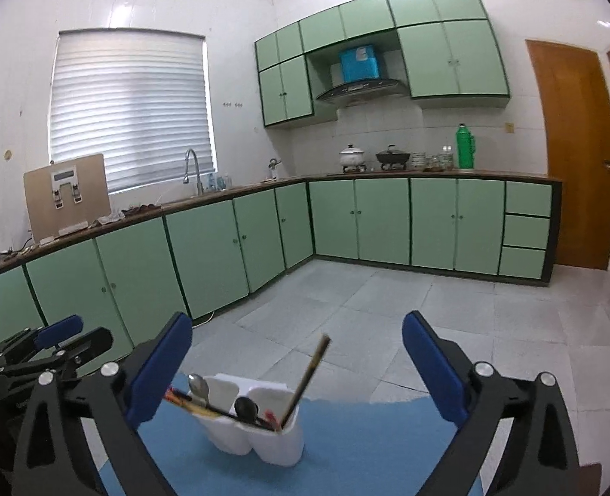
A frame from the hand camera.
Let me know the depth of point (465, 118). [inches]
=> 69.5 inches
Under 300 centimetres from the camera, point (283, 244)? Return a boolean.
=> true
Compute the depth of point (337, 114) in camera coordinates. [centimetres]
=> 247.3 centimetres
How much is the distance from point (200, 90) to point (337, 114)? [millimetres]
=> 1388 millimetres
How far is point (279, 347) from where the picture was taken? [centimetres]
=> 133.7 centimetres
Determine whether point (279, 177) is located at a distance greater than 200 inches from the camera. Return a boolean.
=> false
